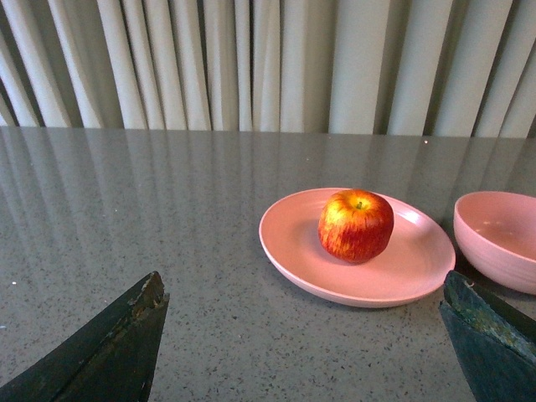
> Express, in the camera's frame, the shift needed to bring the bowl seen at (502, 252) to the location of the plate seen at (335, 277): left/right, up/down, forward/back.
A. left: 13 cm; up: 3 cm; forward: 4 cm B. right: 13 cm; up: 3 cm; forward: 4 cm C. left: 13 cm; down: 3 cm; forward: 4 cm D. right: 13 cm; down: 3 cm; forward: 4 cm
C.
> With the apple as reference, select right or left: where is the bowl seen at (502, 252) in the image?
A. left B. right
B.
> Is the apple under 10 cm across?
A. Yes B. No
A.
